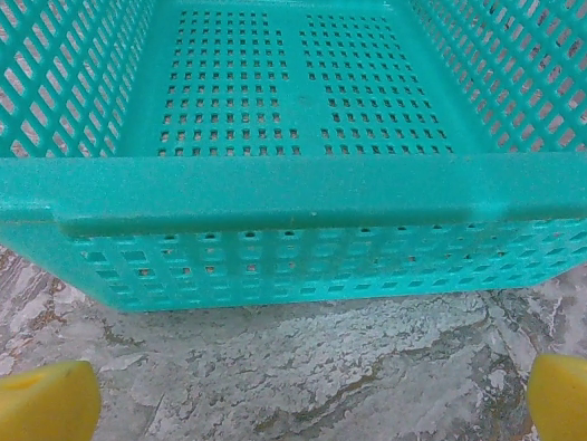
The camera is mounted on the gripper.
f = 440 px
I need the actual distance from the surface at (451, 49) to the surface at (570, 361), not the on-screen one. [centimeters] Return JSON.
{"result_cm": 25.0}
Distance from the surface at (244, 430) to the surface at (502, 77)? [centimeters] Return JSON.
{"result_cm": 21.6}
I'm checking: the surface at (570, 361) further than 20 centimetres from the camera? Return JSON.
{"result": false}
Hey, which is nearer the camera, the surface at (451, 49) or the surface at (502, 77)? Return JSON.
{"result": "surface at (502, 77)"}
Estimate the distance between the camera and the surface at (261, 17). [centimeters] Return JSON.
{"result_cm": 33.9}
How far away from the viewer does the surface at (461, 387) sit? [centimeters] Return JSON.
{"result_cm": 16.2}
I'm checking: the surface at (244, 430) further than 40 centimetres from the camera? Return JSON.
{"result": false}
